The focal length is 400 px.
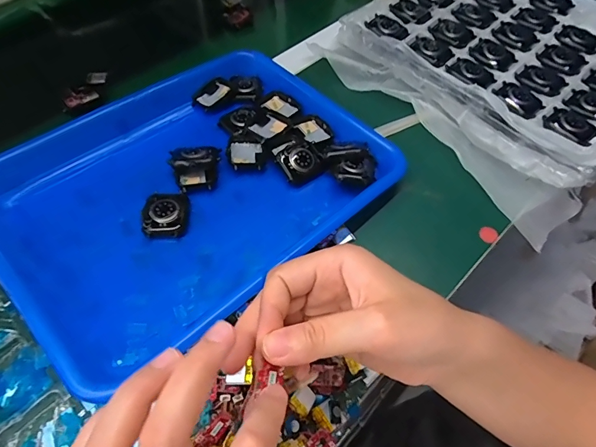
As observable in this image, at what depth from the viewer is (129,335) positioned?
27.8 cm

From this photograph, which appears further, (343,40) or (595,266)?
(595,266)

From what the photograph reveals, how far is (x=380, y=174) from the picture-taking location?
0.394m

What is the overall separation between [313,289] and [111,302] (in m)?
0.161

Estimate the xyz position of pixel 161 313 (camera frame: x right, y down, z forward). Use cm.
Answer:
(-10.0, 6.6, 29.3)

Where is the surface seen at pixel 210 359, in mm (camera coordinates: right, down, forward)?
(-34, 52, 155)

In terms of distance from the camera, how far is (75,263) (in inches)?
12.18

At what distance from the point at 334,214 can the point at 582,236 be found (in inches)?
27.59

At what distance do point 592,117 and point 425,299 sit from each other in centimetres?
31.0

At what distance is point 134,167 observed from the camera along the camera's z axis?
38.1 centimetres

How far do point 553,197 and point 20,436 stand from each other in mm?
477

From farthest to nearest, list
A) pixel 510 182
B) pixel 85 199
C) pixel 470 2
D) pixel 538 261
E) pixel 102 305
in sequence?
pixel 538 261, pixel 470 2, pixel 510 182, pixel 85 199, pixel 102 305

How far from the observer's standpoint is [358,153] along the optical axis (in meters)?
0.375

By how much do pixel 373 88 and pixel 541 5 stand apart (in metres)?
0.220

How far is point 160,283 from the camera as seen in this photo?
308 millimetres

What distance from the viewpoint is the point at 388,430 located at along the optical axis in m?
0.375

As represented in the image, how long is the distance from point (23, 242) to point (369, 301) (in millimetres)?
275

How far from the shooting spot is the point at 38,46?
0.905m

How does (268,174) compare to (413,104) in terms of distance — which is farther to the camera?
(413,104)

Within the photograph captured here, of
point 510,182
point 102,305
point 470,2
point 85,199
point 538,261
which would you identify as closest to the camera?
point 102,305

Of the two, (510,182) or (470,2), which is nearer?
(510,182)

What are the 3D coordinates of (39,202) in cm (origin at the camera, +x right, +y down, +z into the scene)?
(-22.5, -1.8, 35.1)

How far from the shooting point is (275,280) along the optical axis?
0.216m
